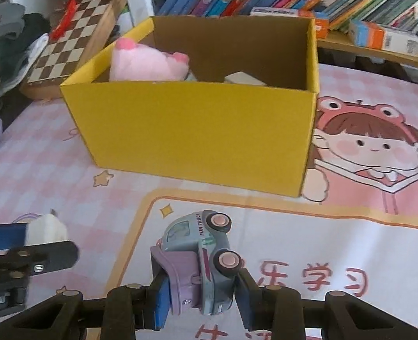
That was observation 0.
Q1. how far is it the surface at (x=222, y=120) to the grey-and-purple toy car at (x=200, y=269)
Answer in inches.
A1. Around 5.5 inches.

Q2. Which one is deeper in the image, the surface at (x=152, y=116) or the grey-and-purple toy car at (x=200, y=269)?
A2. The surface at (x=152, y=116).

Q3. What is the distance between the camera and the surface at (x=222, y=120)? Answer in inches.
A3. Around 9.4 inches.

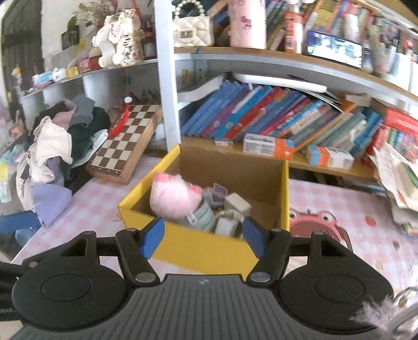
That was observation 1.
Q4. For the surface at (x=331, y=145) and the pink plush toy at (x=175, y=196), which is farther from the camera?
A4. The surface at (x=331, y=145).

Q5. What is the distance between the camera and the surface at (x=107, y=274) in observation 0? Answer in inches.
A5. Around 9.5 inches.

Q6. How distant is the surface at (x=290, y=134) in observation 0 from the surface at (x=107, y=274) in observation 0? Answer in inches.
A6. Around 7.9 inches.

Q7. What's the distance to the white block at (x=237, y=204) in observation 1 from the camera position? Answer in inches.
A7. Around 14.8 inches.

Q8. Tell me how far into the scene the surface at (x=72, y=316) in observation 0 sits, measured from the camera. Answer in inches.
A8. Around 2.7 inches.

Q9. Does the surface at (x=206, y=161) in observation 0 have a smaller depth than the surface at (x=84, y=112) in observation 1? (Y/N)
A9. Y.

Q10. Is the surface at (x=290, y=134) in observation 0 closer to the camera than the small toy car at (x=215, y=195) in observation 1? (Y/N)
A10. Y.

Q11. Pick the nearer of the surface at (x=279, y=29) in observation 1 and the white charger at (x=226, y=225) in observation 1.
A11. The white charger at (x=226, y=225) in observation 1.

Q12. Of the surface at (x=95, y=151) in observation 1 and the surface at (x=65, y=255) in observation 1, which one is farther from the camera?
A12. The surface at (x=95, y=151) in observation 1.

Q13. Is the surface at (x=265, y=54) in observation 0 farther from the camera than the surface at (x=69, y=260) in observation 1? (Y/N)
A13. Y.

